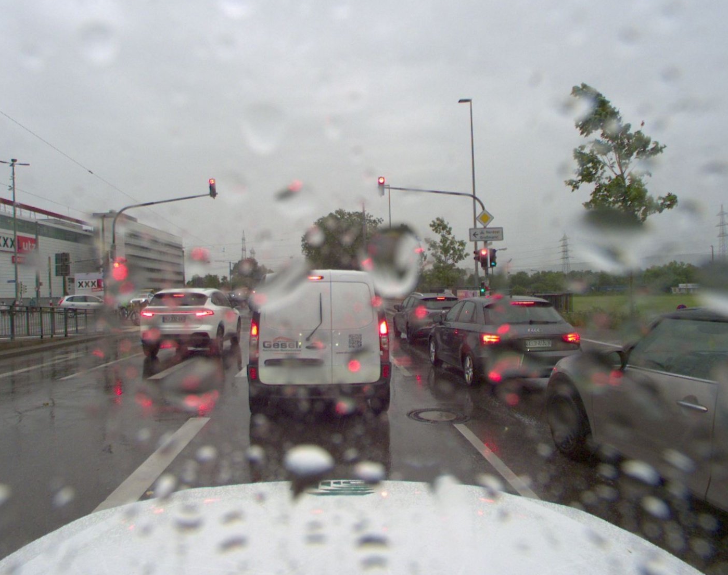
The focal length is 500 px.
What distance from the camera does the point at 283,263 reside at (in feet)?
19.4

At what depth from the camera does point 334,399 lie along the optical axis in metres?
5.81

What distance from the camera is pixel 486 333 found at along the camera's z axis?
762cm

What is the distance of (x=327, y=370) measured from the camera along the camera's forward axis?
5.82 m

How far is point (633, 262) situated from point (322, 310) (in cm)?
1462

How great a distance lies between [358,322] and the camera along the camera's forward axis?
592 cm

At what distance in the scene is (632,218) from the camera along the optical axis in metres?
17.5

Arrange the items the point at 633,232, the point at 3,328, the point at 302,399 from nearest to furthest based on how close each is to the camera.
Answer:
1. the point at 302,399
2. the point at 3,328
3. the point at 633,232

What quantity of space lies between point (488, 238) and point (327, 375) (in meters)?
19.0

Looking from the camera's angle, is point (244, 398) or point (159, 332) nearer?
point (244, 398)

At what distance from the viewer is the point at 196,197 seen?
22.7 m

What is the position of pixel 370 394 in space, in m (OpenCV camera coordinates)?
(0.06, 1.22, 5.86)

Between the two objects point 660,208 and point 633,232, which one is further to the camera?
point 633,232

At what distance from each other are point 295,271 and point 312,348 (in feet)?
3.05

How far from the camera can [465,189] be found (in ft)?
77.0

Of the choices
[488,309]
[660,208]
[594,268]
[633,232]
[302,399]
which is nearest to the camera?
[302,399]

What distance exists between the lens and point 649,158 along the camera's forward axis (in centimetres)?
1692

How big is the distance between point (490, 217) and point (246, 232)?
19.3 metres

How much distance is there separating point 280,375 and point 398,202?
18.9m

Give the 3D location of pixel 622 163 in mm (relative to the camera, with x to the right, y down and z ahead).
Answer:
(8526, -4074, 17608)

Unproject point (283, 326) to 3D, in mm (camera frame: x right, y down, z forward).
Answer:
(-961, 446, 5845)

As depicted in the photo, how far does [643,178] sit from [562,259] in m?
5.51

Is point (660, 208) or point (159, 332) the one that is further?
point (660, 208)
